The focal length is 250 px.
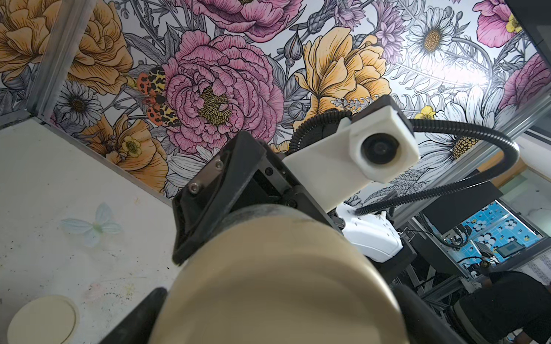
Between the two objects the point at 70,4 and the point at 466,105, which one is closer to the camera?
the point at 70,4

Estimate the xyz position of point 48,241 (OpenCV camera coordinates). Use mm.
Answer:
(-445, 127, 509)

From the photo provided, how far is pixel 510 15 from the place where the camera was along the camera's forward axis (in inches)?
22.31

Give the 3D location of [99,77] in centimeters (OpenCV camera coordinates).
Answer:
(-46.5, -23.5, 66.5)

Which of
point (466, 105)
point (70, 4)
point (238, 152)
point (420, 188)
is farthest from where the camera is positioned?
point (420, 188)

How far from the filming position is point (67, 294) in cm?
47.5

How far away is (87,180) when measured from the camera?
64.8 cm

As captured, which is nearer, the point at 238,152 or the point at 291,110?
the point at 238,152

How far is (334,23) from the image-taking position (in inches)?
23.13

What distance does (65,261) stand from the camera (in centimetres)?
50.6

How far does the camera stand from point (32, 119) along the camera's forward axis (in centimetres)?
65.2

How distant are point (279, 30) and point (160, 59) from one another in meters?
0.31

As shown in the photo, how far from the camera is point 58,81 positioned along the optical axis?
0.67 m

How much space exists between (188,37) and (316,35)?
0.32 metres

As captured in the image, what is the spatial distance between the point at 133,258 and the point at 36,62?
506mm

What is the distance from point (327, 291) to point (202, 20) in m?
0.67

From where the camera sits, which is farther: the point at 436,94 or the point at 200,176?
the point at 436,94

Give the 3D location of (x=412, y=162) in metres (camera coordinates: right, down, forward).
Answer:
(0.081, -0.005, 0.145)

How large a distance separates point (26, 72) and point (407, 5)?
0.92 m

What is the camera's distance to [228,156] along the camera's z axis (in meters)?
0.15

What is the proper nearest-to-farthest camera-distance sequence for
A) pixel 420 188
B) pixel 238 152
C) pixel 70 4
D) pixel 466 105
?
pixel 238 152, pixel 70 4, pixel 466 105, pixel 420 188

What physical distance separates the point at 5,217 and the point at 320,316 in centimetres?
67.2

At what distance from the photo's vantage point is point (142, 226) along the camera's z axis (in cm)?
66.1
